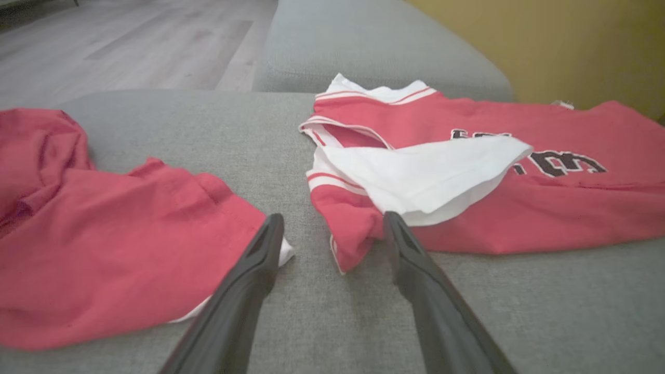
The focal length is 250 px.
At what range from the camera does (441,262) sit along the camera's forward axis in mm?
155

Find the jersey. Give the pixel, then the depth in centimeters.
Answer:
[467, 207], 15.1 centimeters

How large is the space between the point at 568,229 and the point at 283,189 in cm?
19.8

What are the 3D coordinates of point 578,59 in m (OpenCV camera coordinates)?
(0.459, -0.260, 0.449)

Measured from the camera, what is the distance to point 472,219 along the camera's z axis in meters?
0.16

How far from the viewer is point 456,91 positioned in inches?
19.64

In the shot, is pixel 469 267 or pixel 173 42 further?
pixel 173 42

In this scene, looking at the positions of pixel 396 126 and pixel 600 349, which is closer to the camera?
pixel 600 349

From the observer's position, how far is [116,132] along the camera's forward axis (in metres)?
0.23

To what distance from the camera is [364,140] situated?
231 mm

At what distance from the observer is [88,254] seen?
0.13m

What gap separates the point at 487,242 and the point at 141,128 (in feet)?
1.00

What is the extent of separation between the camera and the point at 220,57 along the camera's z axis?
4.363 ft

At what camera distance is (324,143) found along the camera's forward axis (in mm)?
224

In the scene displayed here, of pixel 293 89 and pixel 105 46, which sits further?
pixel 105 46

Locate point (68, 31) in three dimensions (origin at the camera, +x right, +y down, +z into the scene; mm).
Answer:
(-1643, -1037, 1453)

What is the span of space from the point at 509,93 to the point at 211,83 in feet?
3.68

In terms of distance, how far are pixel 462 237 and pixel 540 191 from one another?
3.05 inches
